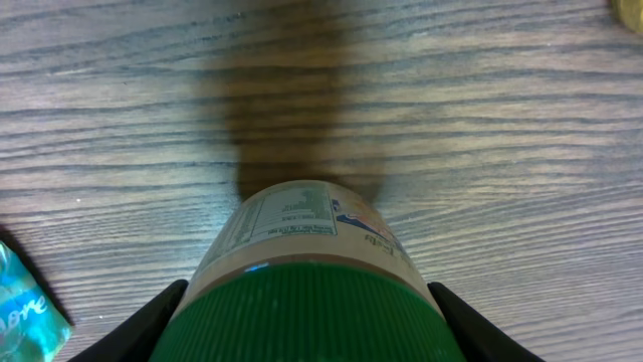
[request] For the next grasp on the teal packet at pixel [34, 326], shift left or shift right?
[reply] left
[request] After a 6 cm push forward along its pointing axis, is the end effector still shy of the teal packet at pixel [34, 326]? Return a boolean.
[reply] false
